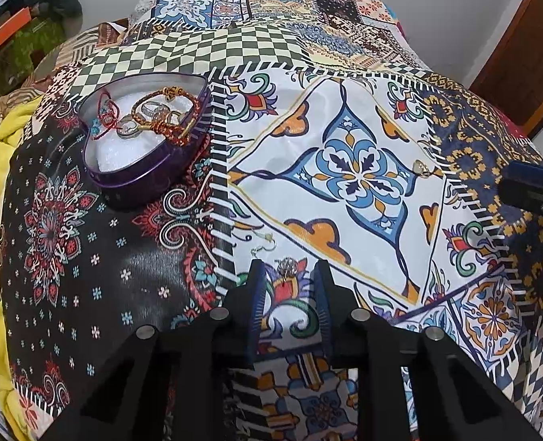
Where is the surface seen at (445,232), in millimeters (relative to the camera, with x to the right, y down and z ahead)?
(130, 11, 151)

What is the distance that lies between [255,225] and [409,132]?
0.540 ft

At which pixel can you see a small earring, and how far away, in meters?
(288, 266), 0.126 meters

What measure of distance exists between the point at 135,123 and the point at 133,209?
0.180ft

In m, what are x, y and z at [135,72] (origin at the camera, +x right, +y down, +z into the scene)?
(-0.135, -0.138, 0.178)

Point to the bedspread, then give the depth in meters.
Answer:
(354, 117), 0.176 meters

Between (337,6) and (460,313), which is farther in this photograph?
(337,6)

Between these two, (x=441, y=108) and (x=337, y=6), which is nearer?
(x=441, y=108)

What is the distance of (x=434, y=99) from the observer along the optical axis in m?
0.202

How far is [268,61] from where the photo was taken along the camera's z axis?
17.6cm

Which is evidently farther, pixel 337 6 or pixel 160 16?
pixel 337 6

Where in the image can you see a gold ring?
(421, 168)

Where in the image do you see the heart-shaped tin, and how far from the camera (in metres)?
(146,145), 0.117 metres

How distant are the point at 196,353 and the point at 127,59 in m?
0.261

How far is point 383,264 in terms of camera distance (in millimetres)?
131

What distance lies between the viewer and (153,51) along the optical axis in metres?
0.185

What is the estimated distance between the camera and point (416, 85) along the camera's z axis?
20.5 cm

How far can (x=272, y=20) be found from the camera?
348 mm

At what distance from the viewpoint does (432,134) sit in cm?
19.5

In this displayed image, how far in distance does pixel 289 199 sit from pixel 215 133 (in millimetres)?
75

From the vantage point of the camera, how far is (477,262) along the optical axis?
0.134 m
